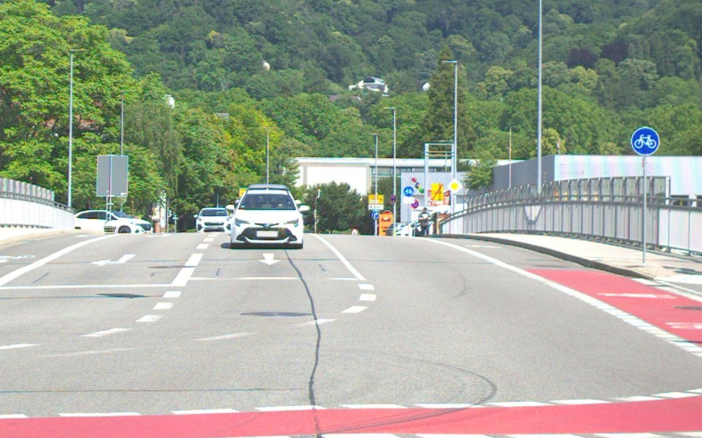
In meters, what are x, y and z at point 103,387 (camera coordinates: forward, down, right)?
(16.74, 1.37, -2.02)

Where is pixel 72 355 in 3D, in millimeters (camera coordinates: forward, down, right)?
(19981, 1323, -2714)

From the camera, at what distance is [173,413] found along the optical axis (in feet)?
48.4

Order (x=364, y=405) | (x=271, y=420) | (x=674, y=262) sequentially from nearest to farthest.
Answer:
(x=271, y=420)
(x=364, y=405)
(x=674, y=262)

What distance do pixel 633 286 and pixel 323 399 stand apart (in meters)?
21.6

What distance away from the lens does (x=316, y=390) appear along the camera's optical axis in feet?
54.9

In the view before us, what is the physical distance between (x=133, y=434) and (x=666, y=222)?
40547mm

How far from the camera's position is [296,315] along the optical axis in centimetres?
2680

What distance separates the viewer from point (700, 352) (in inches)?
893

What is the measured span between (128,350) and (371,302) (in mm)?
9862

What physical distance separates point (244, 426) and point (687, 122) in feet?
103

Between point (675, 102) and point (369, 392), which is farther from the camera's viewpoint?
point (675, 102)

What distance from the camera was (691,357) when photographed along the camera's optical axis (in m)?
22.0

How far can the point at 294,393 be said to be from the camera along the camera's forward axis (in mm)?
16296

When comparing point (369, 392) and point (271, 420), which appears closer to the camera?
point (271, 420)

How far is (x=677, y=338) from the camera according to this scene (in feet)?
81.4

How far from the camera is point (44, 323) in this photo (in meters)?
25.1

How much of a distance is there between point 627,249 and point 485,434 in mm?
37262

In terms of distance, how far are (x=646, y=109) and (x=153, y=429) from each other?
31.7 metres

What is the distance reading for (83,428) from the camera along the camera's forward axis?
13723 mm

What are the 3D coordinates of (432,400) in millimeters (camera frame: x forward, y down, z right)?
(16022, 1400, 631)

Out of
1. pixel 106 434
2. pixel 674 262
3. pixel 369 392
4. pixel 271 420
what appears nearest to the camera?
pixel 106 434

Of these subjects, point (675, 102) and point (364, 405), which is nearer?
point (364, 405)
